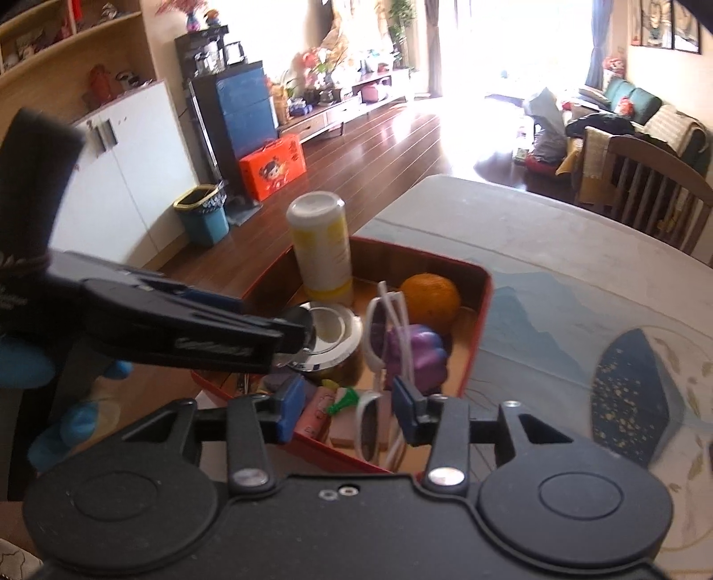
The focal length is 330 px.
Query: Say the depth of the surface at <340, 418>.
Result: 23 centimetres
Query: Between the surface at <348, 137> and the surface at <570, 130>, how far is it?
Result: 198 centimetres
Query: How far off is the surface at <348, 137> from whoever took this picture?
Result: 286 centimetres
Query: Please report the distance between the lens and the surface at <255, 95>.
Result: 180 centimetres
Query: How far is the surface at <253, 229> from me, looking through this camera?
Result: 185 centimetres
